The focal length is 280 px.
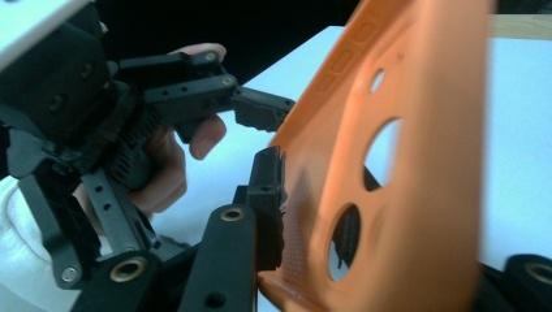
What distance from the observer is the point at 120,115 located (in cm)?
13.5

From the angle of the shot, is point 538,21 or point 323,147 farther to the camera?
point 538,21

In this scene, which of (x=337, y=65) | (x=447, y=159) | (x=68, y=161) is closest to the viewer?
(x=447, y=159)

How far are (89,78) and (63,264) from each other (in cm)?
7.6

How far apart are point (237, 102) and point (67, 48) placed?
0.075 m

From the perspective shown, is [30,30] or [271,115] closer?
[30,30]

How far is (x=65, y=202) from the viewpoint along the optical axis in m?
0.123

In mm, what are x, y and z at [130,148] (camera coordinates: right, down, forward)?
(-76, -3, 148)

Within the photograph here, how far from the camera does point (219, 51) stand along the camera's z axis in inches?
6.58

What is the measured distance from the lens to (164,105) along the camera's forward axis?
15.0 centimetres

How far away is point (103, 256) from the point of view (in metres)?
0.116

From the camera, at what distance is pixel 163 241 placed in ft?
0.379

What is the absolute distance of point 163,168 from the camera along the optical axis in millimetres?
191

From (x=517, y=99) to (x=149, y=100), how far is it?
325mm

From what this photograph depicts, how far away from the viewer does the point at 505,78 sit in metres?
0.297

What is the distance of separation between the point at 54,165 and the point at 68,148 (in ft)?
0.049

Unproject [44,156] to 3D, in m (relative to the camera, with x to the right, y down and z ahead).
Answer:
(-0.104, 0.001, 0.126)

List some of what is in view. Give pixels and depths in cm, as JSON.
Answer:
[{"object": "case", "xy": [417, 156], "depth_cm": 4.6}]
